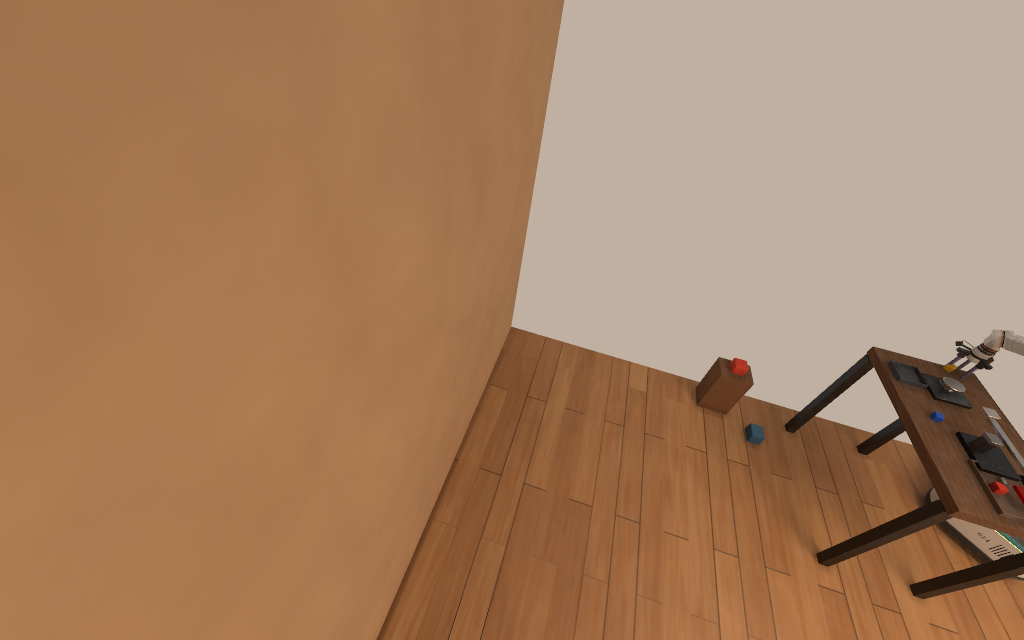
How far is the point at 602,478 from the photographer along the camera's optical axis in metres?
2.26

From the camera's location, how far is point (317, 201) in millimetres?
550

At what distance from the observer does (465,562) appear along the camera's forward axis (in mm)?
1881

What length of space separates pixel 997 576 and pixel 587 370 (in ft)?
6.78

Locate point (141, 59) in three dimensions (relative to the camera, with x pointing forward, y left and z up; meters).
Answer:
(0.310, 0.292, 0.206)

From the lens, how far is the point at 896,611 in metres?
1.95

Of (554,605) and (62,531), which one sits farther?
(554,605)

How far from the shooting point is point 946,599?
2011 millimetres

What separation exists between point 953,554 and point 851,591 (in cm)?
76.2

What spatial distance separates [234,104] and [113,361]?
26.9 cm

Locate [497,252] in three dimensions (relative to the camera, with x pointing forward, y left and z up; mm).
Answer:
(1793, 66, 308)

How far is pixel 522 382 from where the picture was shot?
2676 mm

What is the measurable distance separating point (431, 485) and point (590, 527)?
87.7 centimetres

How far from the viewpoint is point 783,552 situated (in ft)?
6.83

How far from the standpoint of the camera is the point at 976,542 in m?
2.13

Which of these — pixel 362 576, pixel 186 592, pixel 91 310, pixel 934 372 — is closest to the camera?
pixel 91 310

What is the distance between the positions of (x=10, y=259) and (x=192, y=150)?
159mm

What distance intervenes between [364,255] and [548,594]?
1.84m

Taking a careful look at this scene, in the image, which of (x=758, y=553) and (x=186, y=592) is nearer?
(x=186, y=592)

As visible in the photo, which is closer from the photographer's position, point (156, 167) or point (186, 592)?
point (156, 167)

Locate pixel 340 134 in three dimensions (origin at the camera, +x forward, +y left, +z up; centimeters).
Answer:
(55.6, 24.3, 26.3)

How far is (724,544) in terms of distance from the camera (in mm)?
2077

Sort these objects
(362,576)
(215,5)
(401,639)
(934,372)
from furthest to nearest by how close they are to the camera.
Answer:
(934,372)
(401,639)
(362,576)
(215,5)
